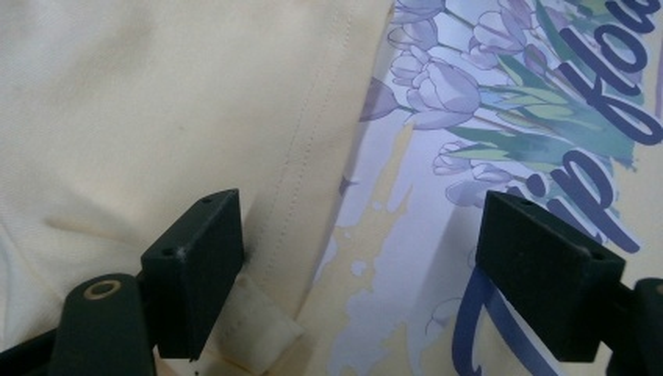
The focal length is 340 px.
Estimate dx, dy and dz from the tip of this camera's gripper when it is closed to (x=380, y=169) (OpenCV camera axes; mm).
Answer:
(4, -12, -15)

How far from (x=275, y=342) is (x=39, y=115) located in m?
0.10

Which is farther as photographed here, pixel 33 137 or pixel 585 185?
pixel 585 185

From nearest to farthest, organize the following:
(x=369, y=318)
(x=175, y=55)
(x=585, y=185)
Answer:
(x=369, y=318), (x=175, y=55), (x=585, y=185)

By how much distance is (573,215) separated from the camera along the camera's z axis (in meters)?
0.12

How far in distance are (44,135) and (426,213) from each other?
112 millimetres

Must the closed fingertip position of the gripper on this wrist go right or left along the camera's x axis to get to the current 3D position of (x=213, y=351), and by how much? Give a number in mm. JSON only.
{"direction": "left", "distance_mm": 40}

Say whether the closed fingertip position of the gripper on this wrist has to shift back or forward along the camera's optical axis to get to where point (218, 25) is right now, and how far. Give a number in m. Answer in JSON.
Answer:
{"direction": "forward", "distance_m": 0.021}

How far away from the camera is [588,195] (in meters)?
0.13

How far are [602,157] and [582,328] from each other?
102 millimetres

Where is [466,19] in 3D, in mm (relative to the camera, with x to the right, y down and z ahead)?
(61, -74, 149)

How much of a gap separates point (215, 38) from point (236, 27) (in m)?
0.02

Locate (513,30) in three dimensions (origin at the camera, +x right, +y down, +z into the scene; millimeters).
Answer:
(82, -70, 150)

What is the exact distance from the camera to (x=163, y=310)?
64mm

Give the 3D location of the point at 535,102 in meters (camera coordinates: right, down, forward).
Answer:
(0.086, -0.035, 0.140)

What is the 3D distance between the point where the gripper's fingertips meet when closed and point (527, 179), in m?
0.07

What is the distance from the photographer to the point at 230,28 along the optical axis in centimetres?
13.5

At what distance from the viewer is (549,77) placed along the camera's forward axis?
14.4cm

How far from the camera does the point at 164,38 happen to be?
124 mm

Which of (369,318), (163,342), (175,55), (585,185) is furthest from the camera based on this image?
(585,185)

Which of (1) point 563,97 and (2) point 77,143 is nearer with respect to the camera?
(2) point 77,143

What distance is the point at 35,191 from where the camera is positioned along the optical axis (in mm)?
93

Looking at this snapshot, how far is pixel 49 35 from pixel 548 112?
0.20 metres

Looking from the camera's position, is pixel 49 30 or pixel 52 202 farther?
pixel 49 30

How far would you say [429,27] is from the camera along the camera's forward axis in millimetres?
146

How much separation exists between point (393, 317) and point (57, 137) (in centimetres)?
10.7

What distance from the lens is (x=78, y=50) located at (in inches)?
4.68
